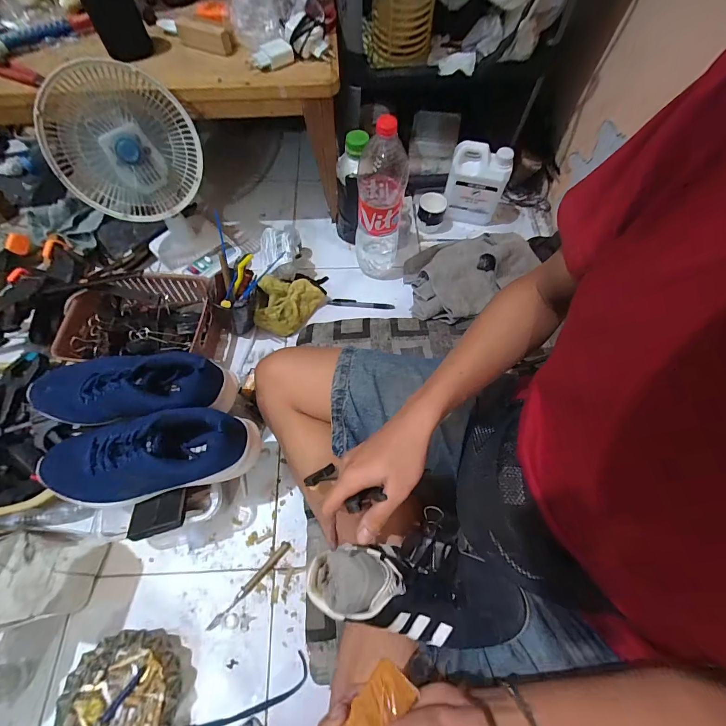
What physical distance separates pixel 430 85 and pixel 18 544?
0.975 metres

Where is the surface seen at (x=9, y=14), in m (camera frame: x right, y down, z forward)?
(-0.620, -0.612, 0.625)

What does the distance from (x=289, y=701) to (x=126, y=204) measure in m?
0.837

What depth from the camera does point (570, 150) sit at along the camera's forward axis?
79.2 centimetres

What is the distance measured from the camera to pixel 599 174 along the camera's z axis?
12.33 inches

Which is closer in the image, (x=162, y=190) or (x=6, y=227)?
(x=162, y=190)

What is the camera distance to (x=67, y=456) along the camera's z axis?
1.584 feet

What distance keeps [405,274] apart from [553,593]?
62.4 cm

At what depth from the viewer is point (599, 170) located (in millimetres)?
312

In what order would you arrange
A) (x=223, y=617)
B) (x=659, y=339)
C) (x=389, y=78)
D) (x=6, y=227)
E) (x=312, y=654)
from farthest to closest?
(x=6, y=227) → (x=389, y=78) → (x=223, y=617) → (x=312, y=654) → (x=659, y=339)

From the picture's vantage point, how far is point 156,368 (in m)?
0.514

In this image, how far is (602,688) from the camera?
295 millimetres

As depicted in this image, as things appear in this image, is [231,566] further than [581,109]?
No

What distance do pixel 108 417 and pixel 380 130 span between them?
58.4 centimetres

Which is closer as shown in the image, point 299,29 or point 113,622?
point 113,622

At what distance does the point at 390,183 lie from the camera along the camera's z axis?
0.674m

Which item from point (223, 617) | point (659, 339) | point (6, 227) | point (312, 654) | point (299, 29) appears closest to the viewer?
point (659, 339)

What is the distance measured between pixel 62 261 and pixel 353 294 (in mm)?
568

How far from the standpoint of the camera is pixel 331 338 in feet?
2.279

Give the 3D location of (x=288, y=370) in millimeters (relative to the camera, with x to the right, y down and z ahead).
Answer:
(-114, 11, 542)

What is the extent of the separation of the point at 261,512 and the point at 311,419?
0.201 metres

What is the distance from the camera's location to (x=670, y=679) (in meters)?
0.295

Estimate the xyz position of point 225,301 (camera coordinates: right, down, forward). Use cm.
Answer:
(-24.6, -10.9, 63.9)
